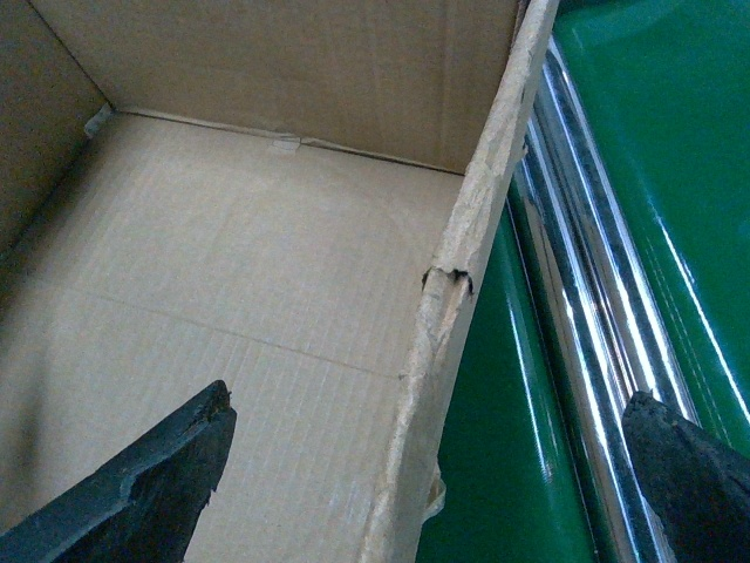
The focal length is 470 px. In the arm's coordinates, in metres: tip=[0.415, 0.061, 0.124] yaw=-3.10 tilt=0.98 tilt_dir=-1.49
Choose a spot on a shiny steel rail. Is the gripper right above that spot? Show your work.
Shiny steel rail: pixel (580, 340)
Going straight down, the gripper lands at: (423, 394)
Gap right in the image ~ 0.103 m
Gap up in the image ~ 0.077 m
Image right, in the arm's axes = (cos(yaw), sin(yaw)) = (cos(-3.10), sin(-3.10)) = (-0.999, -0.042)
Image up, in the arm's axes = (-sin(yaw), cos(yaw)) = (0.042, -0.999)
Move = gap right * image right + gap up * image up = 0.103 * (-0.999, -0.042) + 0.077 * (0.042, -0.999) = (-0.100, -0.081) m
Goal = tip + move = (0.415, 0.061) + (-0.100, -0.081) = (0.315, -0.020) m
Distance to move = sqrt((-0.100)**2 + (-0.081)**2) = 0.129 m
Lined up (within 0.02 m)? 0.129 >= 0.02, so no
